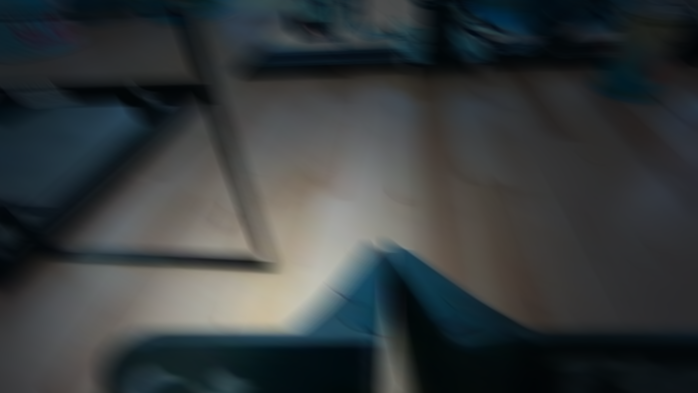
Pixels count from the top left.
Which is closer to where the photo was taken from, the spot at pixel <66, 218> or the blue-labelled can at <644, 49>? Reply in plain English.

I'd say the spot at pixel <66, 218>.

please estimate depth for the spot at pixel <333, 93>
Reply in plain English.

The spot at pixel <333, 93> sits about 51.1 cm away.

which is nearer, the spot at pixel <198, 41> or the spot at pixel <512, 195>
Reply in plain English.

The nearer one is the spot at pixel <198, 41>.

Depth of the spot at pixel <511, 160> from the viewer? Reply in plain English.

About 35.7 cm.

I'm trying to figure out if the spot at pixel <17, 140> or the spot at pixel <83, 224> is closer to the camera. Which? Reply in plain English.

That would be the spot at pixel <83, 224>.

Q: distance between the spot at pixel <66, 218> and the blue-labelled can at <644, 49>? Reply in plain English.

roughly 63.0 cm

